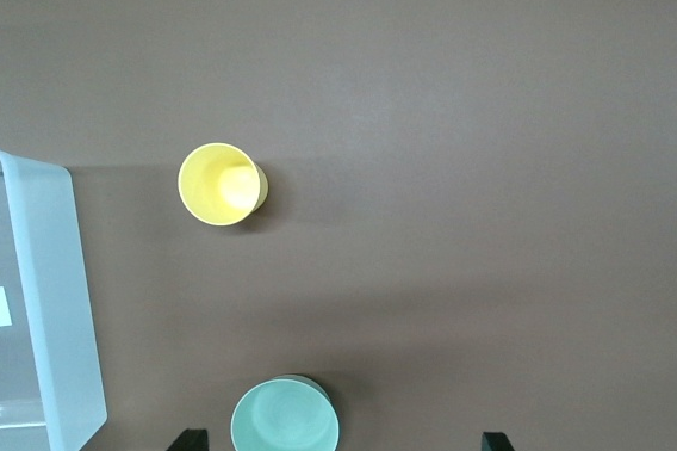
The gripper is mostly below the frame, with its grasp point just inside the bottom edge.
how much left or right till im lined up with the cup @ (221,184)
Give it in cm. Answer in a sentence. To be in line with the cup @ (221,184), the fingertips should slide 16.1 centimeters to the left.
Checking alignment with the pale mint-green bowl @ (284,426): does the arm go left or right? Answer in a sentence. For alignment with the pale mint-green bowl @ (284,426), the direction of travel is left.
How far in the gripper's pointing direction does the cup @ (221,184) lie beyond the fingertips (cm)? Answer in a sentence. Along the gripper's pointing direction, the cup @ (221,184) lies ahead of the fingertips by 35.2 centimeters.
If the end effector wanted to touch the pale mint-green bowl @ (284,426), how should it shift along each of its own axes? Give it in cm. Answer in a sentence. In the gripper's frame, the offset from the fingertips to the pale mint-green bowl @ (284,426) is 10.3 centimeters to the left, 17.0 centimeters down and 38.3 centimeters forward.
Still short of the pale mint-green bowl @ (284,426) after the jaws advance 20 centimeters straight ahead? Yep.
